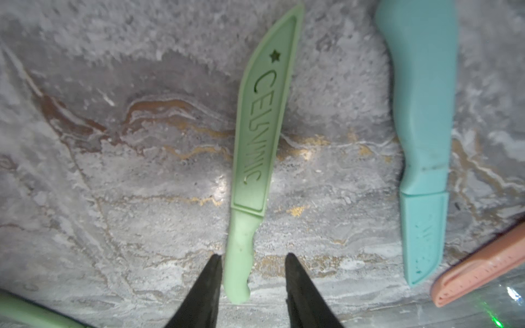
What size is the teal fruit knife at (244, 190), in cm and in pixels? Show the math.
Physical size ≈ 16.0 cm
Edges: (225, 291), (277, 21)
Size in the image = √((277 − 225)² + (291 − 21)²) = 275 px
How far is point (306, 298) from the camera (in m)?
0.068
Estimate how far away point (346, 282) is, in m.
0.141
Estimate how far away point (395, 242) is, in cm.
11.9
